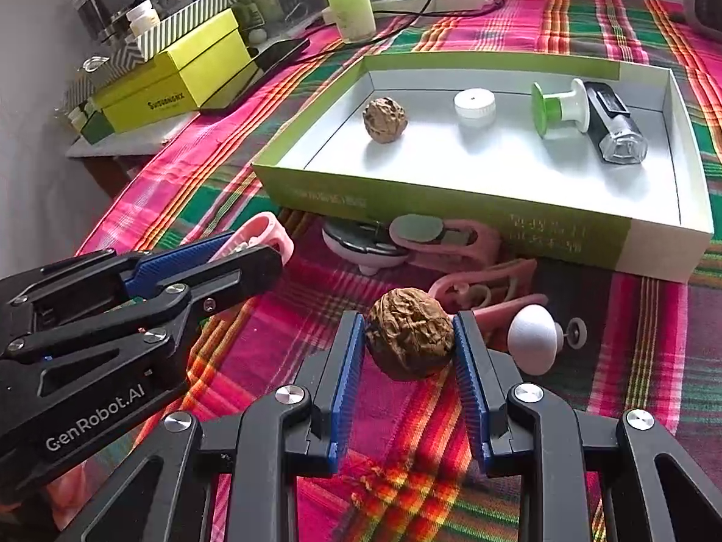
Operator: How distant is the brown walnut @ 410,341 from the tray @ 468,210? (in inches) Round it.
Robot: Around 3 inches, point to point.
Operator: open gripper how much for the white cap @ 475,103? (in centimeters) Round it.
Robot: About 3 centimeters, judging by the image.
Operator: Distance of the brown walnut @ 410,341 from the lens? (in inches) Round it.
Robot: I'd estimate 4 inches.
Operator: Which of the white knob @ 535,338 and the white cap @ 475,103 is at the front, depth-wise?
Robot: The white knob.
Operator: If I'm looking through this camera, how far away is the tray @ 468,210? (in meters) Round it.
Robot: Roughly 0.16 meters.
